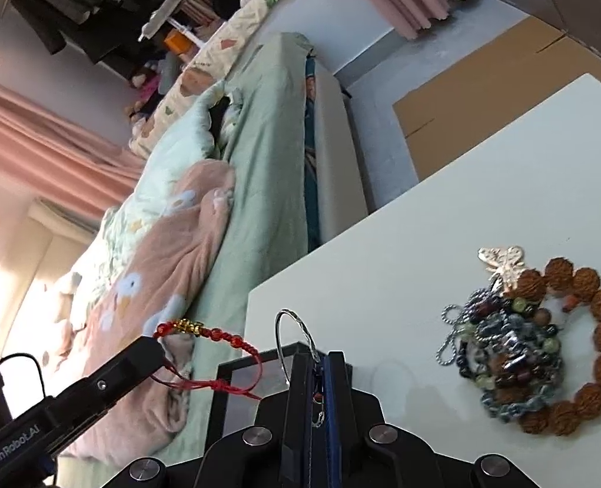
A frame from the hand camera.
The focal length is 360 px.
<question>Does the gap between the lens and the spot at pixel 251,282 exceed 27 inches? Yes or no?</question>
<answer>No.</answer>
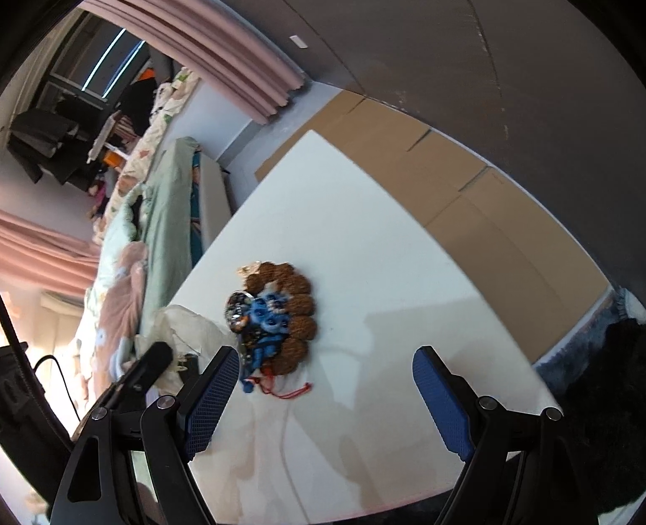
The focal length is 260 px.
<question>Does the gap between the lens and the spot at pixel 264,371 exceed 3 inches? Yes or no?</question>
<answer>Yes.</answer>
